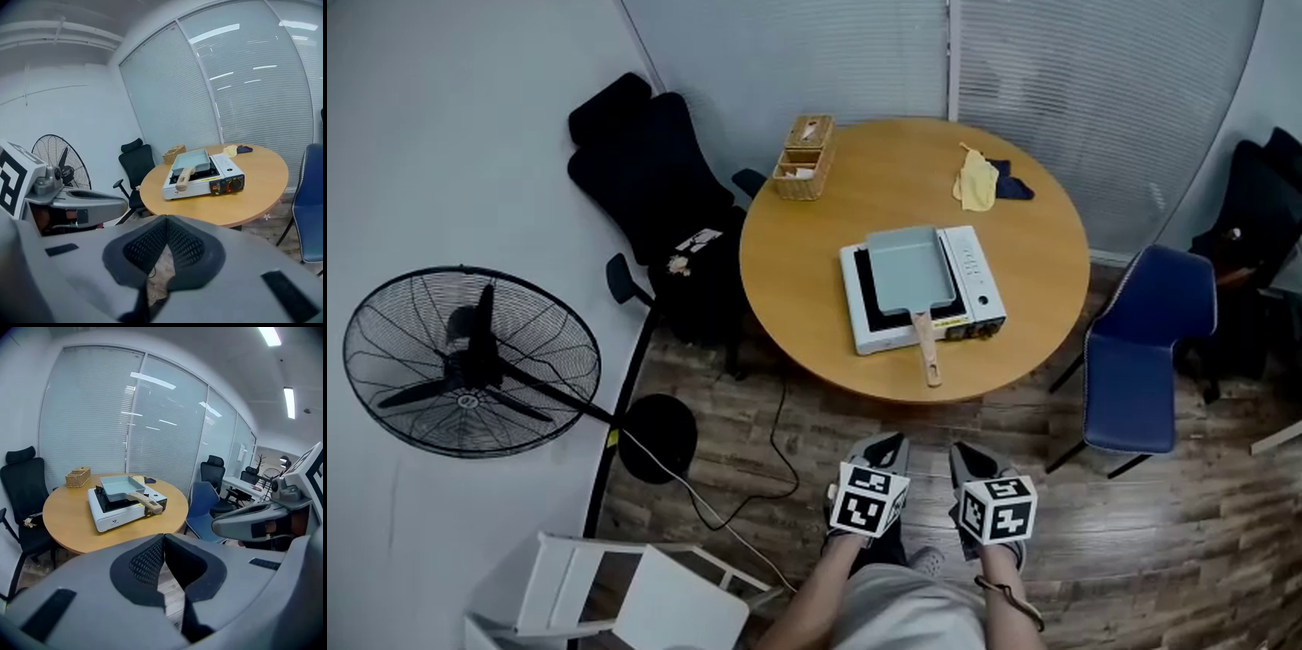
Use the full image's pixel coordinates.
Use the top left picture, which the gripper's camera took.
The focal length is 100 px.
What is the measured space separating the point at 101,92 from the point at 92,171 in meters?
1.094

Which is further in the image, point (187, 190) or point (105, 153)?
point (105, 153)

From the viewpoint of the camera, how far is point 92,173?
109.7 centimetres

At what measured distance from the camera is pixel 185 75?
0.845m

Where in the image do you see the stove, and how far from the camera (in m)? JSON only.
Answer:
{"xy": [204, 179], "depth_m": 0.345}

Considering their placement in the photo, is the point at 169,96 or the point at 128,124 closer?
the point at 169,96

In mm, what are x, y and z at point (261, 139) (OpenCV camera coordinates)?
(969, -223, 701)

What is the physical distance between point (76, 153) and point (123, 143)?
0.805 metres

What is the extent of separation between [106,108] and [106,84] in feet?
1.420

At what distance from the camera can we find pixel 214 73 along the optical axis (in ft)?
2.297

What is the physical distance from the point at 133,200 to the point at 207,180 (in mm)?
981

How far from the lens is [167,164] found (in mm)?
902

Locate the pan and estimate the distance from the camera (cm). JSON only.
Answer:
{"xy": [194, 160], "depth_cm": 46.9}

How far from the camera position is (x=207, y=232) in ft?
0.206

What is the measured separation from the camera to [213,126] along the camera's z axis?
93.7 centimetres

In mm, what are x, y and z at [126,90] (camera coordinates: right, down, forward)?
(-540, -1063, 1305)

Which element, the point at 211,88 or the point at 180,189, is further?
the point at 211,88

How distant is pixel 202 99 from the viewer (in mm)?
878

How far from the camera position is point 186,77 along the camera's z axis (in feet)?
2.807
